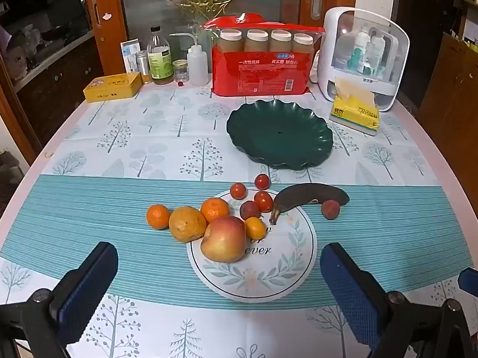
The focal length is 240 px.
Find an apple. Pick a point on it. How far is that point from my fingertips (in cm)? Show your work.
Where the fingertips would meet: pixel (215, 239), depth ≈ 13.1 cm
Apple: pixel (222, 243), depth ≈ 30.2 cm
Forward = object depth - fingertip depth = 30.2 - 13.1 = 17.1 cm
Right of the fingertips ≈ 0.9 cm
Down from the fingertips ≈ 5.2 cm
Total distance = √(forward² + right² + down²) = √(17.1² + 0.9² + 5.2²) = 17.9 cm
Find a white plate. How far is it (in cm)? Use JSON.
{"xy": [275, 265], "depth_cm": 33.1}
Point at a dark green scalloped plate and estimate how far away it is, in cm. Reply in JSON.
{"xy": [279, 136], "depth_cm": 53.0}
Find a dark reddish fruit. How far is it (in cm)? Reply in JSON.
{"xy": [330, 208], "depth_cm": 36.6}
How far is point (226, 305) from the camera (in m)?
0.293
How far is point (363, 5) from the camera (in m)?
0.545
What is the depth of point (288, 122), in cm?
56.7
